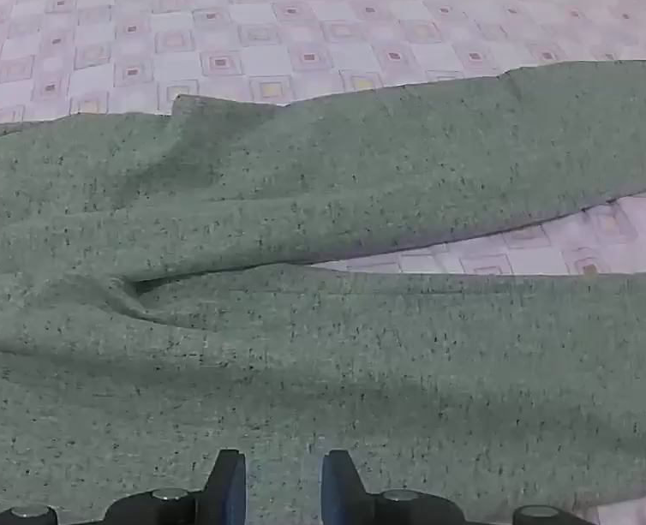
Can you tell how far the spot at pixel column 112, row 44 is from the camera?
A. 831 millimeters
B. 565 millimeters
B
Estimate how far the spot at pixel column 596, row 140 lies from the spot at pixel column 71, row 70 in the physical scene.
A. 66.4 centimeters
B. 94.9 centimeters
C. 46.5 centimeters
C
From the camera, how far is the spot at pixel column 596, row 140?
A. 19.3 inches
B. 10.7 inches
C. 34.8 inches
A
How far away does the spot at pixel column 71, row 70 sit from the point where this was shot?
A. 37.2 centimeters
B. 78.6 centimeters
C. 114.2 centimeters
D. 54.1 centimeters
D
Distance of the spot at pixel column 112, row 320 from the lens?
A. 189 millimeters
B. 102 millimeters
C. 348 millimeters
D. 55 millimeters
C
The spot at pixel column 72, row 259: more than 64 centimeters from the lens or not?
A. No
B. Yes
A
